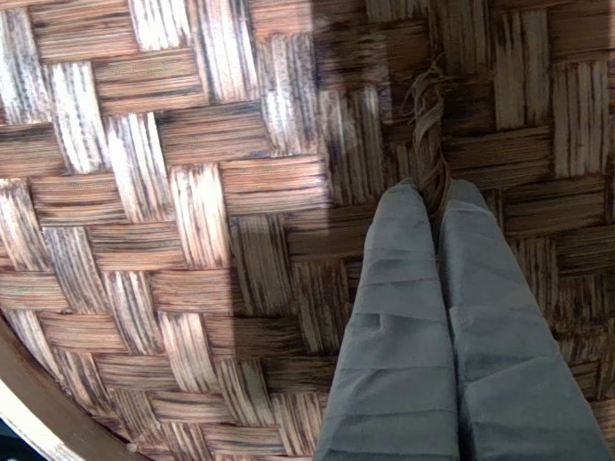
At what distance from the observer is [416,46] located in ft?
0.420

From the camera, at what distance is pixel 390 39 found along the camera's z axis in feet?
0.420

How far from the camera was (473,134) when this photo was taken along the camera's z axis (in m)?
0.136

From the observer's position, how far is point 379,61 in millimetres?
130

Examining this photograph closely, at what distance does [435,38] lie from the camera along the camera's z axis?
12.7 centimetres

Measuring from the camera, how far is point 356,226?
0.149 m

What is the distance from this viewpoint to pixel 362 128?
13.7 cm

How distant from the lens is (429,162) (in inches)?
5.15

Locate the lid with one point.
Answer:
(167, 144)
